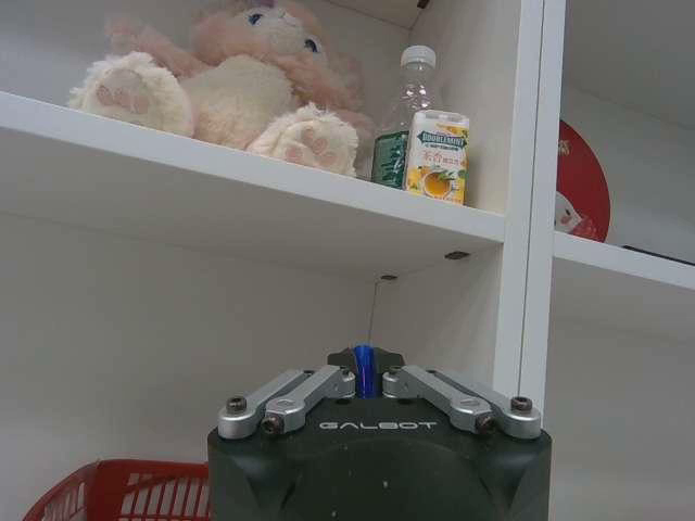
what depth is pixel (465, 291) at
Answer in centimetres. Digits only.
30.4
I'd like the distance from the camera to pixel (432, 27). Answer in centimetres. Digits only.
47.5
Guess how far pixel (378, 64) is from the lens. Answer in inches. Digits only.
21.1
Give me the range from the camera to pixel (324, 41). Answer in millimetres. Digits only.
440
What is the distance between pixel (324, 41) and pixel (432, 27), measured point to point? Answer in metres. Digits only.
0.131
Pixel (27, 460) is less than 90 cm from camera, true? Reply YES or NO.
YES.
